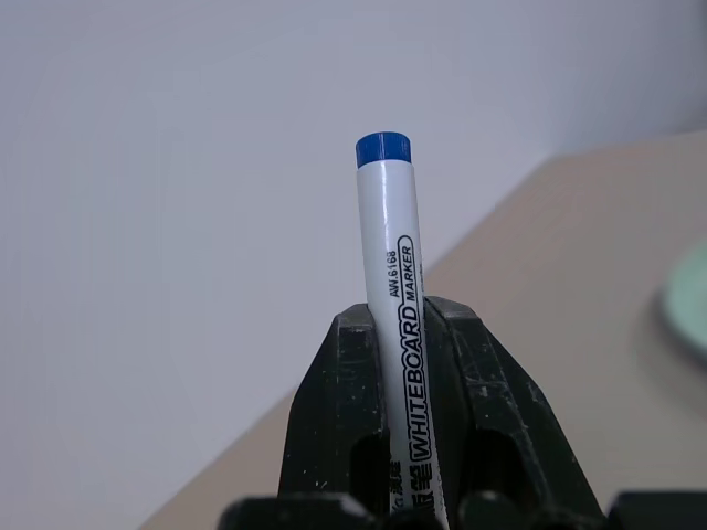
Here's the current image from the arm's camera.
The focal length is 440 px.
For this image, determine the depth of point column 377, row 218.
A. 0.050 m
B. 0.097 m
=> B
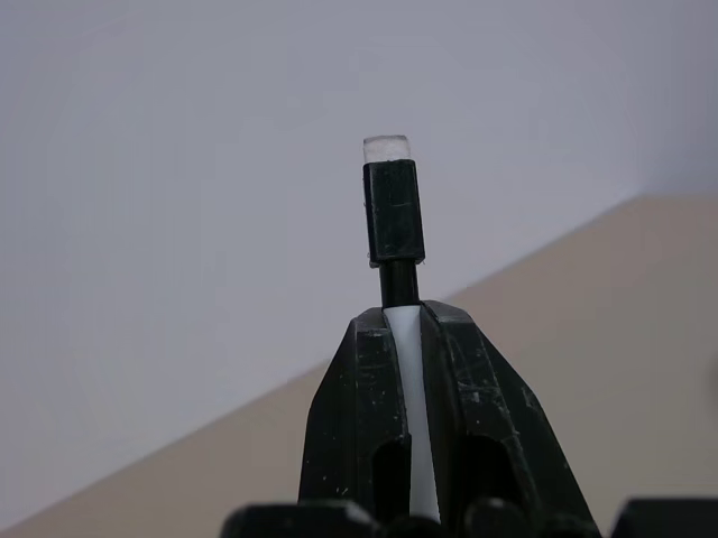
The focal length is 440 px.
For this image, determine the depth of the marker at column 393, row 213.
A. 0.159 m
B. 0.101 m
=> B
